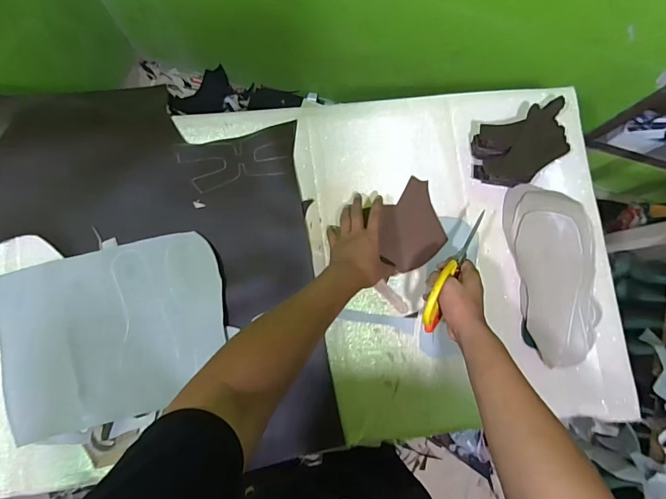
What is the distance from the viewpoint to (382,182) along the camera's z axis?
716 millimetres

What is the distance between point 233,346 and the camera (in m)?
0.389

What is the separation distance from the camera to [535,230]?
0.692 metres

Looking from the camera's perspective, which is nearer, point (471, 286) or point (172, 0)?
point (471, 286)

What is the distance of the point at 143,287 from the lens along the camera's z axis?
25.59 inches

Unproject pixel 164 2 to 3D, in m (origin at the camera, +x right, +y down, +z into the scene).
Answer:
(-0.481, -0.704, 1.126)

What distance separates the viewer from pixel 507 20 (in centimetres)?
94.3

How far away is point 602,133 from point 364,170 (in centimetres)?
92.5

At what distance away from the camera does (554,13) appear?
34.69 inches

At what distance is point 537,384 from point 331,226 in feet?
1.476

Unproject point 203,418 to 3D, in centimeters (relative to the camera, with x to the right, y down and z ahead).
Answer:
(-10.3, 13.4, 30.9)

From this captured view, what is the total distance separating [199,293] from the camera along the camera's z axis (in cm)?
64.8

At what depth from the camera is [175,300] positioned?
0.647 metres

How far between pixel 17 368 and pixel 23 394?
4.1cm

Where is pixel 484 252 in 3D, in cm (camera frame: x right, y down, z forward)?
(27.3, 0.6, 71.3)

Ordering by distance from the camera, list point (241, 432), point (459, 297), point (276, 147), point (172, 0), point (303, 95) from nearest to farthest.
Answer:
point (241, 432) → point (459, 297) → point (276, 147) → point (172, 0) → point (303, 95)

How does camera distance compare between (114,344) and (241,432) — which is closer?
(241,432)

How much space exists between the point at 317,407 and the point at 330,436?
52mm

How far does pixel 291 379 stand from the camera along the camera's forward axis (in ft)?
1.387

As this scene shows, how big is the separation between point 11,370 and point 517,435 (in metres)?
0.735

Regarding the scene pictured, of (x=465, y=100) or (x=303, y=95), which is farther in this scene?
(x=303, y=95)

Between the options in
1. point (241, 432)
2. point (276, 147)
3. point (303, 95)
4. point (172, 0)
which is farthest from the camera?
point (303, 95)

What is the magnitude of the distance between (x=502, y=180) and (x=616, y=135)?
0.774 meters
